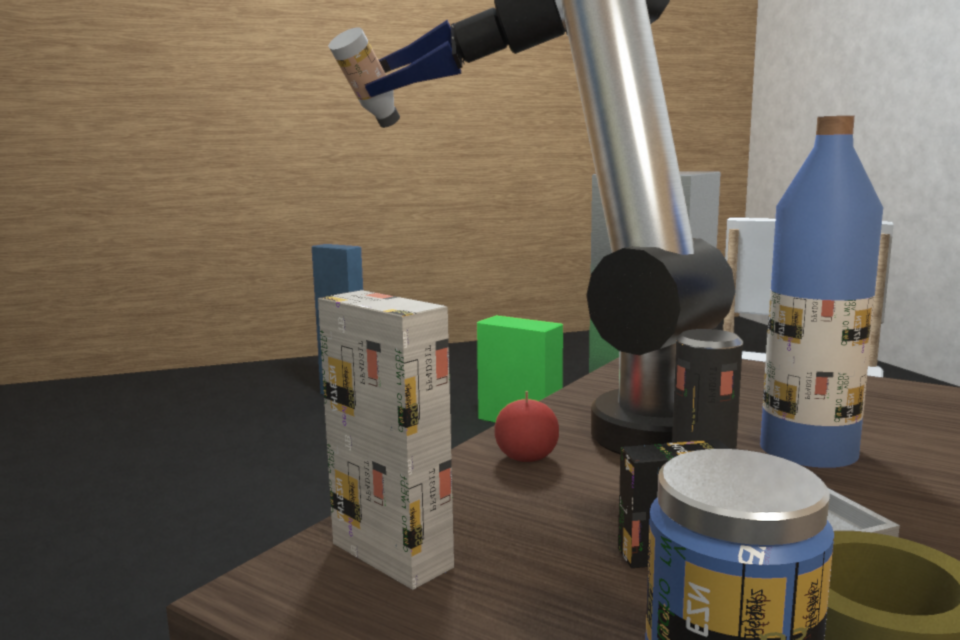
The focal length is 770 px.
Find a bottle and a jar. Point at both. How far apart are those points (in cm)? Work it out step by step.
Bottle: at (363, 73), depth ~ 95.4 cm
Jar: at (738, 549), depth ~ 31.6 cm
Difference in the image plane ~ 47.2 cm
Depth difference = 95.4 - 31.6 = 63.8 cm
Total distance = sqrt(difference in the image plane**2 + depth difference**2) = sqrt(47.2**2 + 63.8**2) = 79.4 cm
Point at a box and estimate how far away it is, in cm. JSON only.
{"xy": [389, 432], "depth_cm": 50.4}
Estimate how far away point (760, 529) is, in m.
0.31
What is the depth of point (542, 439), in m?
0.70
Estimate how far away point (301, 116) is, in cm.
381.1
